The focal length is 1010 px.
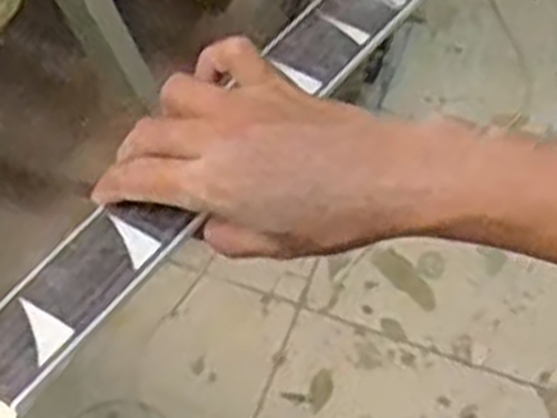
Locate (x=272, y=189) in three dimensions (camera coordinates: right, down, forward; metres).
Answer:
(-0.003, -0.009, 0.459)

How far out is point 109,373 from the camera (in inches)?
58.29

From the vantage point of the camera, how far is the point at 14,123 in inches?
64.66

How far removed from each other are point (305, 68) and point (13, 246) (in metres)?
1.14

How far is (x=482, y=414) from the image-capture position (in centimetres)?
145.6

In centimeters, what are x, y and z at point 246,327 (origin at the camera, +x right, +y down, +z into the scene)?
(-4.8, 17.7, 151.0)

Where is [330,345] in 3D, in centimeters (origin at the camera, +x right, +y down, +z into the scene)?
(7.7, 20.2, 150.7)

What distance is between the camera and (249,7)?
68.72 inches

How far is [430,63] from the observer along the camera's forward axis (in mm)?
1773

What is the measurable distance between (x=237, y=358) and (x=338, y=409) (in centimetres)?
16.6

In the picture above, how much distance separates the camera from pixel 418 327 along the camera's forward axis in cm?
152.0

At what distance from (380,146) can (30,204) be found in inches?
50.55

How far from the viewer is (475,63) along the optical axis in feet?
5.79

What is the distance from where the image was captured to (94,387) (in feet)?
4.81

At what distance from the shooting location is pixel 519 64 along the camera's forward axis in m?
1.76

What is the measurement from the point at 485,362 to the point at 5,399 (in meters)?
1.14
